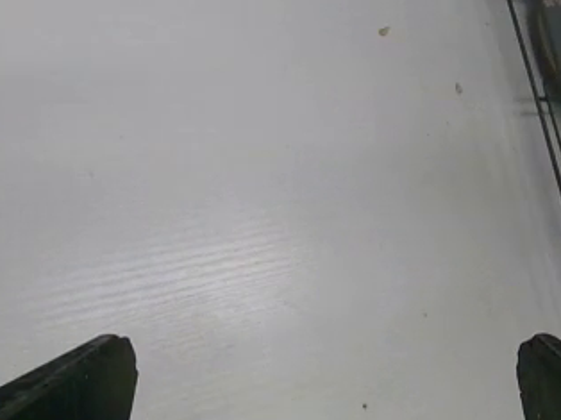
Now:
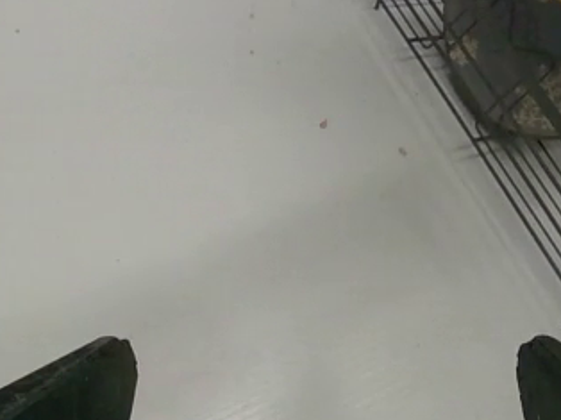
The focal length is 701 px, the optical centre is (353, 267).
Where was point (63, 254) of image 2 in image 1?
[59, 117]
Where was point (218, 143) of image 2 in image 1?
[267, 24]
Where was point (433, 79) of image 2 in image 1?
[512, 13]
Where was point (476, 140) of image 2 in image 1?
[539, 98]
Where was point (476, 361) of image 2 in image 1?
[479, 347]
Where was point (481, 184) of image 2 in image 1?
[529, 150]
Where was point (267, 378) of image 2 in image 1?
[263, 320]
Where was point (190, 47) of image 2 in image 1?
out of view
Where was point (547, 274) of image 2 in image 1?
out of view
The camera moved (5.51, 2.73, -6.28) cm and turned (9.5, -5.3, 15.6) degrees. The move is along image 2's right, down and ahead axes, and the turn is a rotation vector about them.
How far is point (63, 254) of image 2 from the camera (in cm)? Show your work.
Match in image 1: (59, 117)
Lens distortion: small
Corrected for the turn = (59, 117) rotated by (-9.5, 5.3, -15.6) degrees = (123, 309)
Disparity in x = 123 − 63 = 60 px
Pixels from centre = 123 − 353 = -230 px
Depth = (focal length × move right − pixels from centre × move ahead) ÷ disparity = (701 × 5.51 − (-230) × (-6.28)) ÷ 60 = (3862.51 − 1444.4) ÷ 60 = 2418.11 ÷ 60 = 40.3 cm
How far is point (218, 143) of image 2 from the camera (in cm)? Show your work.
Match in image 1: (267, 24)
Lens distortion: small
Corrected for the turn = (267, 24) rotated by (-9.5, 5.3, -15.6) degrees = (290, 170)
Disparity in x = 290 − 218 = 72 px
Pixels from centre = 290 − 353 = -63 px
Depth = (focal length × move right − pixels from centre × move ahead) ÷ disparity = (701 × 5.51 − (-63) × (-6.28)) ÷ 72 = (3862.51 − 395.64) ÷ 72 = 3466.87 ÷ 72 = 48.2 cm
